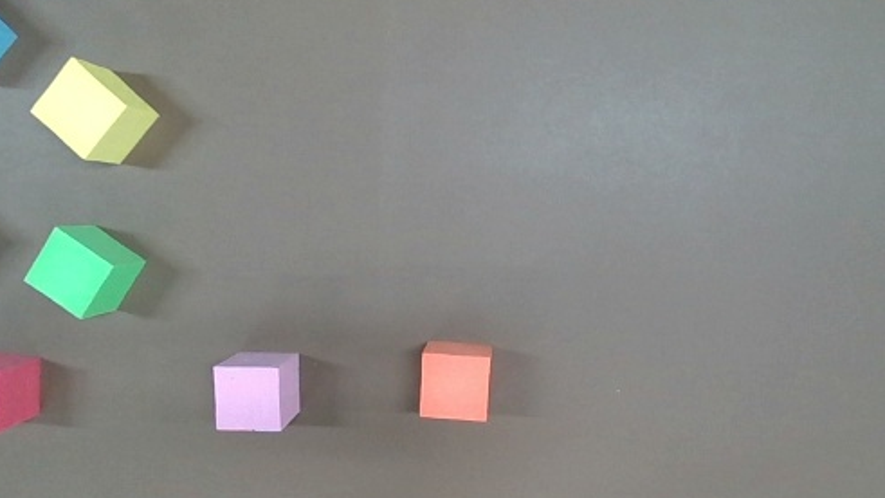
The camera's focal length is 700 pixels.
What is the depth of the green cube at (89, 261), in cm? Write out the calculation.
True span ≈ 8.0 cm
Opposite edges: (60, 306), (108, 234)
Span in pixels = √((108 - 60)² + (306 - 234)²) = 87 px
Distance = focal length × true span / span in pixels = 700 × 8.0 / 87 = 64.4 cm
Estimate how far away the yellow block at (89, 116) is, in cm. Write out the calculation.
True span ≈ 7.3 cm
Opposite edges: (67, 143), (121, 80)
Span in pixels = √((121 - 67)² + (143 - 80)²) = 83 px
Distance = focal length × true span / span in pixels = 700 × 7.3 / 83 = 61.6 cm
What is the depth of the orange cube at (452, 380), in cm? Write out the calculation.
True span ≈ 6.0 cm
Opposite edges: (422, 378), (488, 383)
Span in pixels = √((488 - 422)² + (383 - 378)²) = 66 px
Distance = focal length × true span / span in pixels = 700 × 6.0 / 66 = 63.6 cm
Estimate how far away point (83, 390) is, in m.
0.699
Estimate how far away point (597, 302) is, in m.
0.672
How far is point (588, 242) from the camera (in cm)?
66.3
